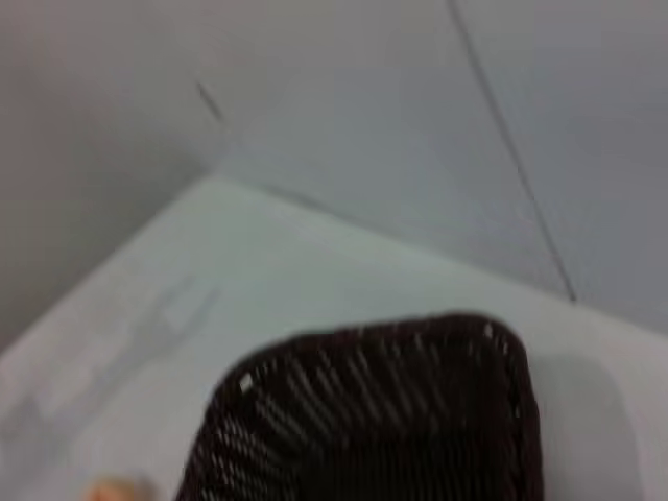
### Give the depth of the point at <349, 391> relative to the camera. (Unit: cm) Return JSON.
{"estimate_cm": 58.1}

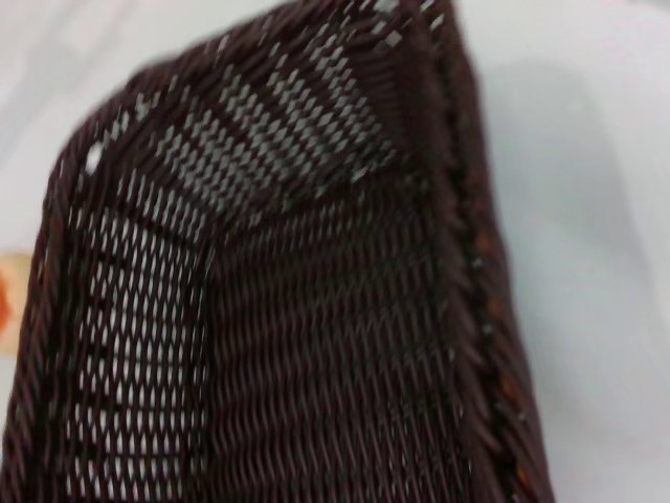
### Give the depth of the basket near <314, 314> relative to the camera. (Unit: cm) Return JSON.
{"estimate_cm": 31.6}

